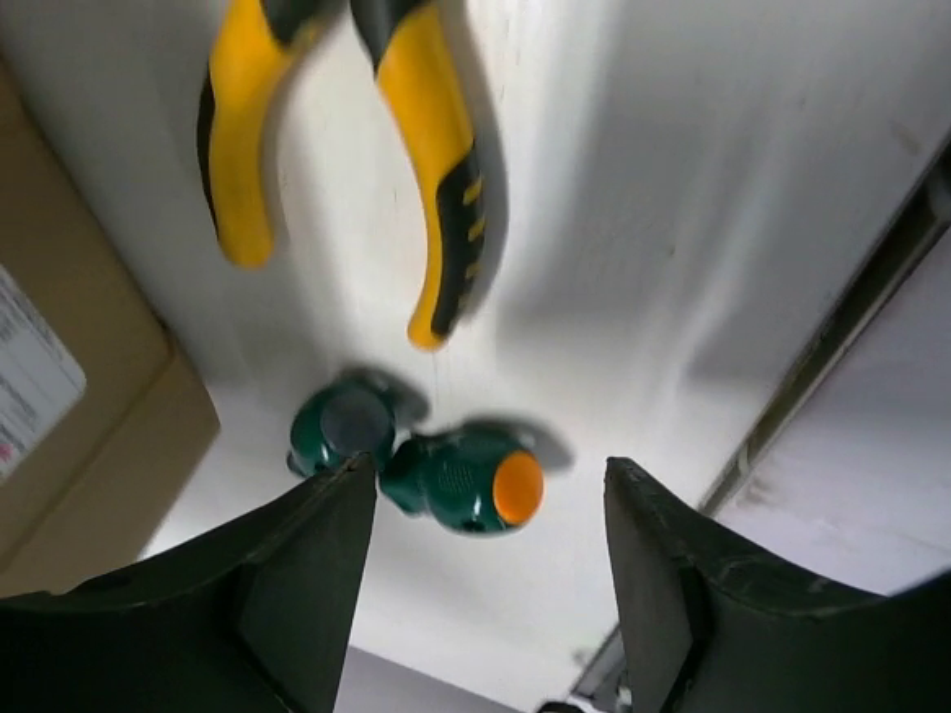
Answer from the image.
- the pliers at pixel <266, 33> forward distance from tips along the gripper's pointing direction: 41mm
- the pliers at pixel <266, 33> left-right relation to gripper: Left
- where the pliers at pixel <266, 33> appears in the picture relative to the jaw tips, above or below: Above
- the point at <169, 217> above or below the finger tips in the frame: Above
